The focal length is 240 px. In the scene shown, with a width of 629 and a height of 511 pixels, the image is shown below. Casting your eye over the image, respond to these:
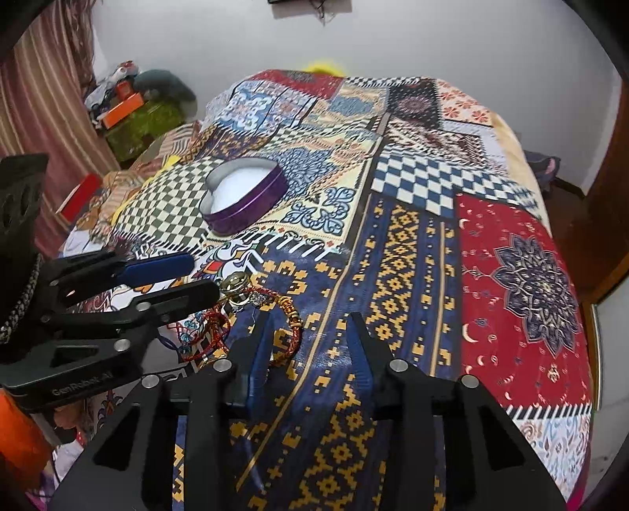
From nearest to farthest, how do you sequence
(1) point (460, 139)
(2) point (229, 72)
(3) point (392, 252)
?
(3) point (392, 252)
(1) point (460, 139)
(2) point (229, 72)

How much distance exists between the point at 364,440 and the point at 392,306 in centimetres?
8.0

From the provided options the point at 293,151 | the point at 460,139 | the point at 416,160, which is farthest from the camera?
the point at 460,139

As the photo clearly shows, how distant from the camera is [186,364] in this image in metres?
0.129

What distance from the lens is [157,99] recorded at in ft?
3.584

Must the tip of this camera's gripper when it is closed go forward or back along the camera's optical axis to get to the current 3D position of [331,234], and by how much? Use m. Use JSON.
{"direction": "forward", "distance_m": 0.054}

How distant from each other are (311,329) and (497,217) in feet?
0.691

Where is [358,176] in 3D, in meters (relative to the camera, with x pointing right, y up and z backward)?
(0.047, 0.077, -0.211)

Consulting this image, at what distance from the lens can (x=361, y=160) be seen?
231 millimetres

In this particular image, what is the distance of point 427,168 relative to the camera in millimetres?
229

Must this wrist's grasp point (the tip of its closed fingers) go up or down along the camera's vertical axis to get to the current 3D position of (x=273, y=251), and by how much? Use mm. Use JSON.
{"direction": "up", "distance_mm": 43}

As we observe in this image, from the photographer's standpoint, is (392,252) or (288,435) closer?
(288,435)

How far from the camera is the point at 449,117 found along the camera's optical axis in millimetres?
412

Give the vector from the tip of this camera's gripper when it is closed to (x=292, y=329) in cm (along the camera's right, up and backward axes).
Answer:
(-0.9, -0.4, -0.8)

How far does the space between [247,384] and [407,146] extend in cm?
35.1

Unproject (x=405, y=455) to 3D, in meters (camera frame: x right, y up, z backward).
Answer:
(0.024, -0.047, -0.041)

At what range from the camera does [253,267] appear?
17.4 cm

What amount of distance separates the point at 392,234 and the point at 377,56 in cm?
128.6

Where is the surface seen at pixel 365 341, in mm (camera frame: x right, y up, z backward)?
(23, -33, -91)

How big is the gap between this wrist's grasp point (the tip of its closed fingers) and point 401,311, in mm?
58

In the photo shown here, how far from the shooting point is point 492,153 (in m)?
0.333

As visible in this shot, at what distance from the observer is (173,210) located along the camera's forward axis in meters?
0.304

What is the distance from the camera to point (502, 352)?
108 millimetres

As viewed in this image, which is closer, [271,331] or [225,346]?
[271,331]

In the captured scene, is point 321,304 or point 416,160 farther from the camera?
point 416,160

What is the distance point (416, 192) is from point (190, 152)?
0.433 metres

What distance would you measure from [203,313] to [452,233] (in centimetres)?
20.7
